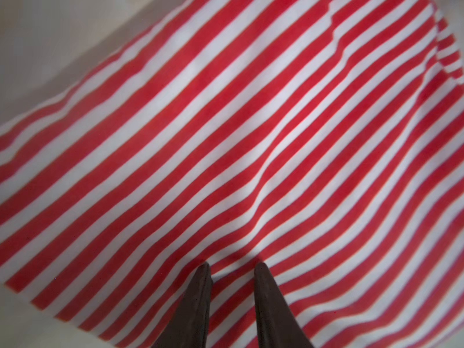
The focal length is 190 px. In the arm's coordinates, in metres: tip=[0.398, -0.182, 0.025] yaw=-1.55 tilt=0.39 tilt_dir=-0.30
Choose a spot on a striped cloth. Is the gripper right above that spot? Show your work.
Striped cloth: at (280, 132)
Spot straight below the gripper: (228, 279)
Offset right in the picture ≈ 0.023 m
Offset up in the picture ≈ 0.067 m
Picture right, in the arm's axes = (cos(yaw), sin(yaw)) = (cos(-1.55), sin(-1.55)) = (0.021, -1.000)
Picture up, in the arm's axes = (-sin(yaw), cos(yaw)) = (1.000, 0.021)
Move = offset right · picture right + offset up · picture up = 0.023 · (0.021, -1.000) + 0.067 · (1.000, 0.021) = (0.067, -0.022) m
Goal = tip + move = (0.398, -0.182) + (0.067, -0.022) = (0.465, -0.204) m
Length of the move = √(0.067² + (-0.022)²) = 0.071 m
Lined up (within 0.02 m)? 0.071 ≥ 0.02, so no
